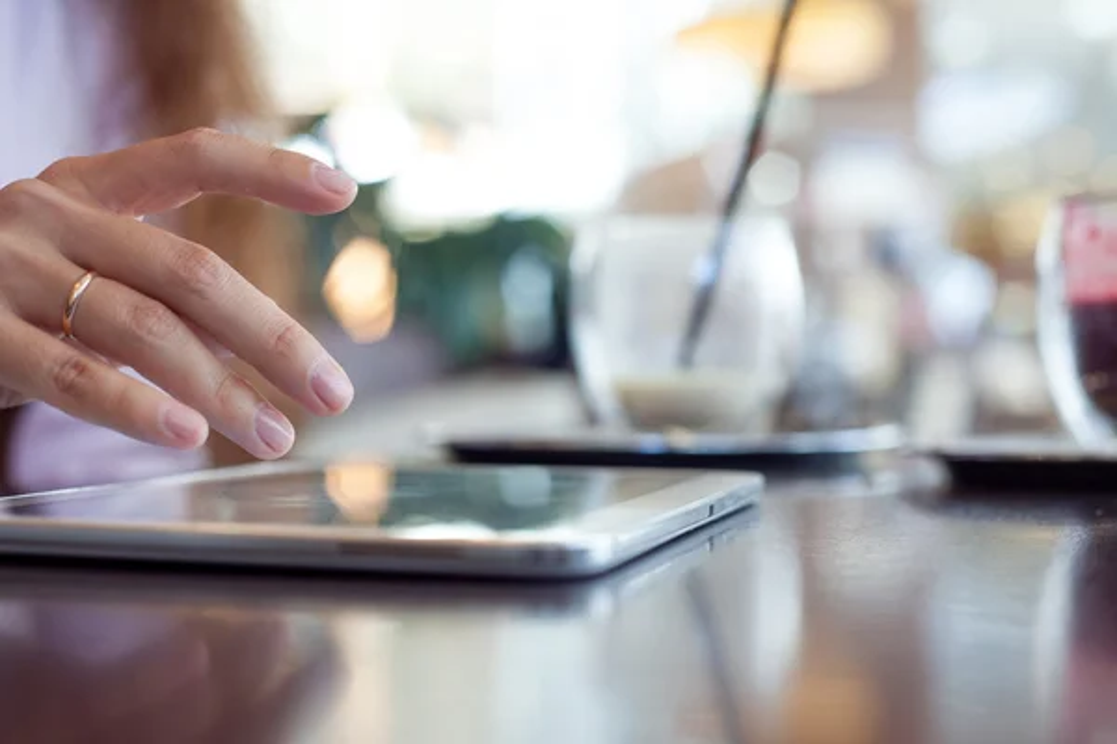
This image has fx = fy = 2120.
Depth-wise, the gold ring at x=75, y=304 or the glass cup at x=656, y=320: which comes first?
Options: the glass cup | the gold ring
the gold ring
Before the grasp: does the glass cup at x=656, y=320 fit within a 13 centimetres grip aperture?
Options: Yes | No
Yes
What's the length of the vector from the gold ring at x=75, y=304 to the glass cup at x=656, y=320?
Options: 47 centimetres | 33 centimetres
33 centimetres
